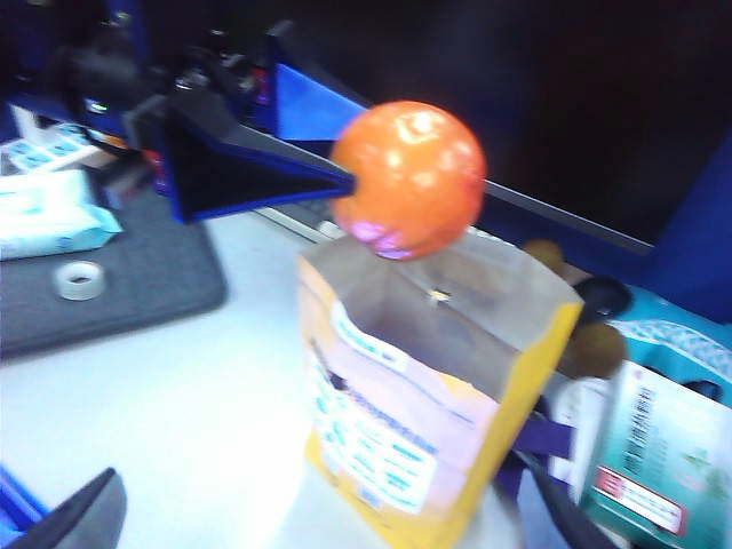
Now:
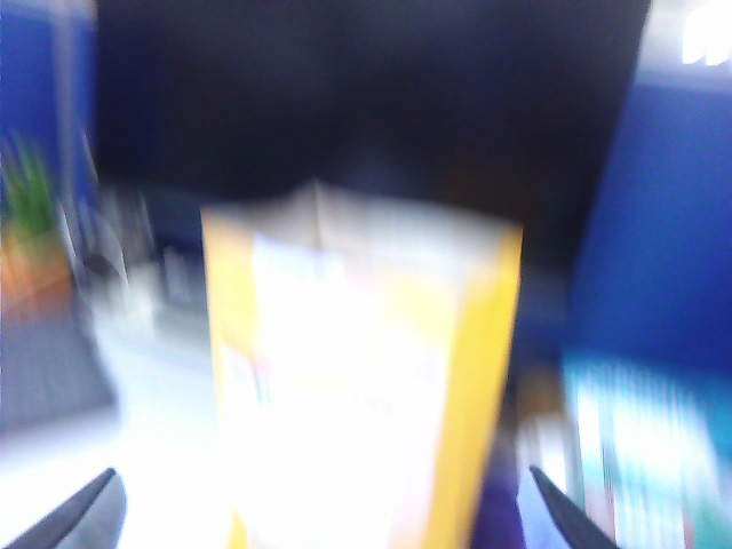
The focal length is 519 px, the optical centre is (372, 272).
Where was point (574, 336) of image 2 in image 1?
[655, 268]
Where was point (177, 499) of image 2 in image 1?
[274, 387]
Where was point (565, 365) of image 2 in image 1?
[635, 300]
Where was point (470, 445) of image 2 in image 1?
[505, 442]
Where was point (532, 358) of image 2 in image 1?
[602, 292]
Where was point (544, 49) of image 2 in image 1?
out of view
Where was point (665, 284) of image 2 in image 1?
out of view
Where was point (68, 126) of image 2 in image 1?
out of view
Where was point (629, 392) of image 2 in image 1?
[689, 344]
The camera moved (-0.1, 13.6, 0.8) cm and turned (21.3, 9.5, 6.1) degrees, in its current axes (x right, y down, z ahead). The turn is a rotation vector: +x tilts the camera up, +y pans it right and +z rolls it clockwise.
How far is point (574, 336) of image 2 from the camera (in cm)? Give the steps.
In image 1: (655, 268)
Lens distortion: small
Corrected for the turn = (655, 268) rotated by (-21.3, -9.5, -6.1) degrees = (572, 436)
Shift in y = 436 - 336 = 100 px
Pixels from centre = 436 - 272 = 164 px
Depth = (focal length * move down - pixels from centre * move ahead) / shift = (519 * 13.6 - 164 * 0.8) / 100 = (7058.4 - 131.2) / 100 = 6927.2 / 100 = 69.3 cm
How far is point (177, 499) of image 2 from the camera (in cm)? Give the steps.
In image 1: (274, 387)
Lens distortion: small
Corrected for the turn = (274, 387) rotated by (-21.3, -9.5, -6.1) degrees = (181, 651)
Shift in y = 651 - 499 = 152 px
Pixels from centre = 651 - 272 = 379 px
Depth = (focal length * move down - pixels from centre * move ahead) / shift = (519 * 13.6 - 379 * 0.8) / 152 = (7058.4 - 303.2) / 152 = 6755.2 / 152 = 44.4 cm
